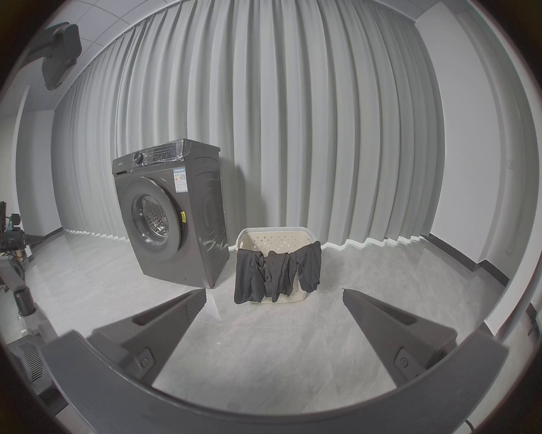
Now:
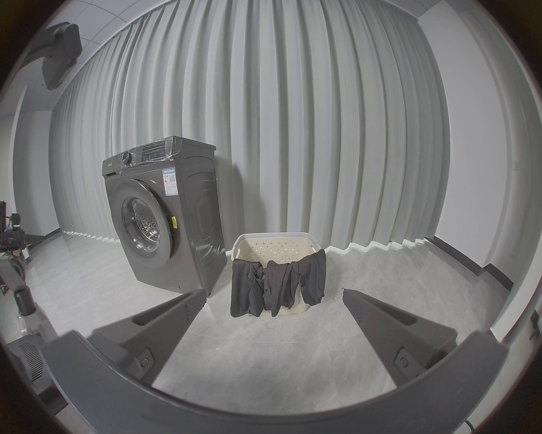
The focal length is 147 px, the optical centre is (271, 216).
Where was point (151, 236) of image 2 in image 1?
[159, 231]
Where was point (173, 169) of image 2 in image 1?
[183, 168]
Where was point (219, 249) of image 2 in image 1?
[222, 244]
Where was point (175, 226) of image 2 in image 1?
[184, 220]
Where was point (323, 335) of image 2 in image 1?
[320, 322]
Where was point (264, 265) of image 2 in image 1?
[265, 255]
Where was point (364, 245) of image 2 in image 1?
[360, 241]
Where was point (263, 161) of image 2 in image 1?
[264, 162]
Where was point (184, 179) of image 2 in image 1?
[193, 178]
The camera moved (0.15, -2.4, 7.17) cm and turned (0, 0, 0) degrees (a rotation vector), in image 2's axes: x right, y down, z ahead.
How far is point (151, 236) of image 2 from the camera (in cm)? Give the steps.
In image 1: (159, 231)
Lens distortion: too large to triangulate
Depth by eye ≈ 68.9 cm
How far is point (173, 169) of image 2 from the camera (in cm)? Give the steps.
In image 1: (183, 168)
Lens distortion: too large to triangulate
Depth by eye ≈ 50.5 cm
